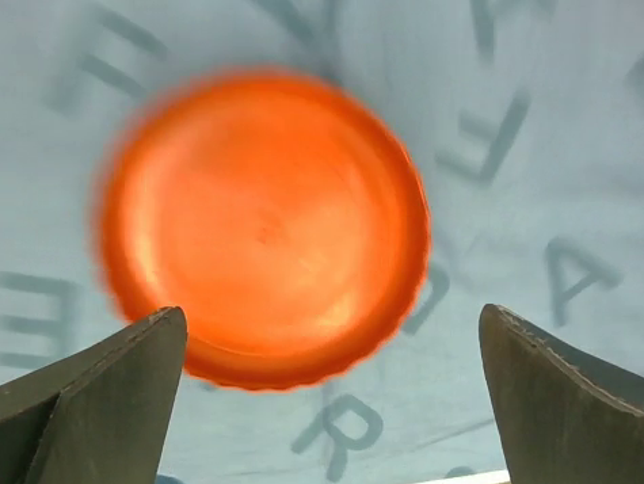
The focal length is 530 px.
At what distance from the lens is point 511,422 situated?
0.120 meters

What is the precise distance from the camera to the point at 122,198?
0.277m

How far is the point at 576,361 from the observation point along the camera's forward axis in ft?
0.322

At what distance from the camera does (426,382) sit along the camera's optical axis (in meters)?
0.340

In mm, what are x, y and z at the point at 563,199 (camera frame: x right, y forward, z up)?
(146, 318, 25)

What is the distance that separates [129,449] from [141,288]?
196mm

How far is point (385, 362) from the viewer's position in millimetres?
330

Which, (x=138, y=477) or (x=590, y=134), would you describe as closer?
(x=138, y=477)

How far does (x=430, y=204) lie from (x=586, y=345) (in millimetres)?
153

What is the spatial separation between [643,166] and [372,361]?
204 millimetres

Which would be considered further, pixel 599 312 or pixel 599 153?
pixel 599 312

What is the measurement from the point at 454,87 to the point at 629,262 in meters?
0.166

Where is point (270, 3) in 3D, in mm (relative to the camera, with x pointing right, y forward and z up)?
(-26, 266, 119)

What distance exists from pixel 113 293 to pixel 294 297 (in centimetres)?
9.9

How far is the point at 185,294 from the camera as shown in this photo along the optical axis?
11.85 inches

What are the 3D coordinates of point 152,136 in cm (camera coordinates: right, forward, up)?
(-8.5, 26.7, 5.3)

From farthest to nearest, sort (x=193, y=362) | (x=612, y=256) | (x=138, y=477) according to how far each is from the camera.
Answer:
(x=612, y=256)
(x=193, y=362)
(x=138, y=477)

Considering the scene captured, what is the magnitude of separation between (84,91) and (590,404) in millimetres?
266

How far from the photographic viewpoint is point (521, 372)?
114 mm

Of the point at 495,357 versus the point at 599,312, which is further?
the point at 599,312

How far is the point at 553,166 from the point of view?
1.019 ft

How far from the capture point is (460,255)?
31.7 centimetres

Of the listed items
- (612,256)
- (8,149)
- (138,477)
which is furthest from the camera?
(612,256)
